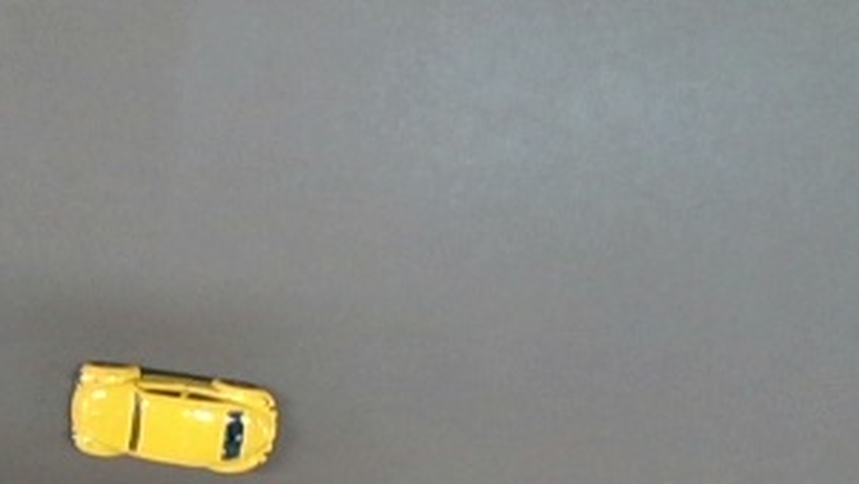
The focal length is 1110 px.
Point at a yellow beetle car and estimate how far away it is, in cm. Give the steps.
Location: (147, 413)
Endpoints: (71, 405), (276, 432)
Apparent span = √((276 - 71)² + (432 - 405)²) = 207 px
Real span ≈ 10.3 cm
Depth = focal length · real span / apparent span = 1110 · 10.3 / 207 = 55.2 cm
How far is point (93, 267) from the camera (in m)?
0.578
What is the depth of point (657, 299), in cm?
56.7
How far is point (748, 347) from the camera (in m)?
0.569
